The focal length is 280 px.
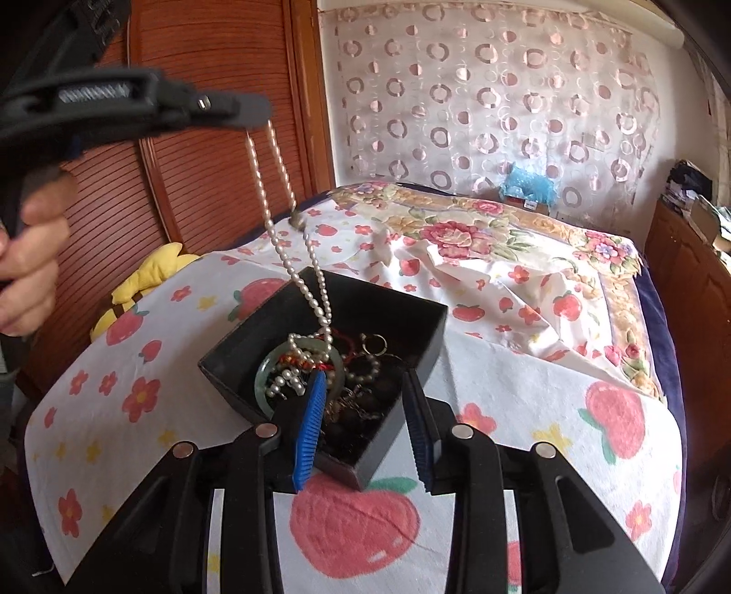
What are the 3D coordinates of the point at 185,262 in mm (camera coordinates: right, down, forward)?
(-432, -112, 579)

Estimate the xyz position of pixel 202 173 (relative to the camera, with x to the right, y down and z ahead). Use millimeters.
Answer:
(-543, -453, 756)

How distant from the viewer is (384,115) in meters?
1.68

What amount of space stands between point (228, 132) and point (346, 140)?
4.614ft

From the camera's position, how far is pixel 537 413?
174 millimetres

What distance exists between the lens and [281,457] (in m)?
0.07

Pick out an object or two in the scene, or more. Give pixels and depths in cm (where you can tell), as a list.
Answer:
- wooden wardrobe (191, 151): 68.1 cm
- green jade bangle (261, 383)
- pearl necklace (294, 276)
- black jewelry box (397, 315): 21.1 cm
- white strawberry-print sheet (525, 412): 17.7 cm

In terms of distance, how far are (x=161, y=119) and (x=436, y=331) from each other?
0.641 ft

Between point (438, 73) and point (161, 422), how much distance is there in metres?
2.08

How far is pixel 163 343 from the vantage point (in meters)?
0.26

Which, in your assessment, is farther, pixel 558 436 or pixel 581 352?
pixel 581 352

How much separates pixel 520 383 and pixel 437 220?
97.7 cm

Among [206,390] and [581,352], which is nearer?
[206,390]

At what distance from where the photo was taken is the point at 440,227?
3.323 ft

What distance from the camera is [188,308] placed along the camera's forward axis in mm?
310

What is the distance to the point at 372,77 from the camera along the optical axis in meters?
1.51

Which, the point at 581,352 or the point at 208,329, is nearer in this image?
the point at 208,329

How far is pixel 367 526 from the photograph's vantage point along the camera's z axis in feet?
0.43
